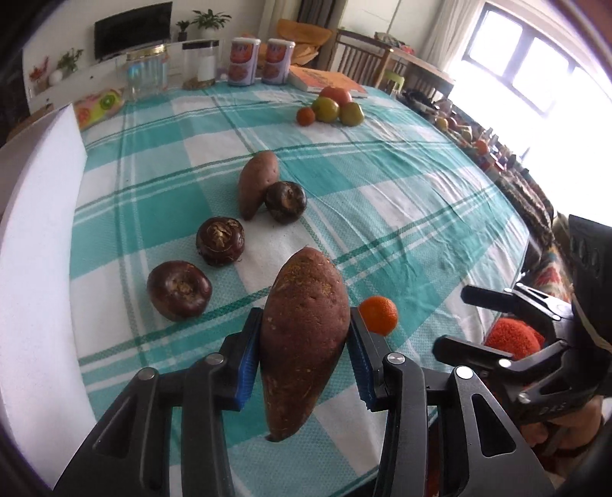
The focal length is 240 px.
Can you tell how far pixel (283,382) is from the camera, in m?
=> 0.084 meters.
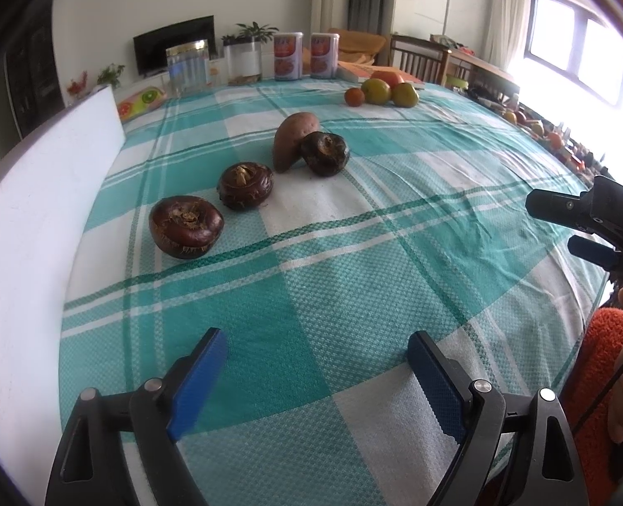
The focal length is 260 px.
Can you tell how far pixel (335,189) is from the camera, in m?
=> 0.195 meters.
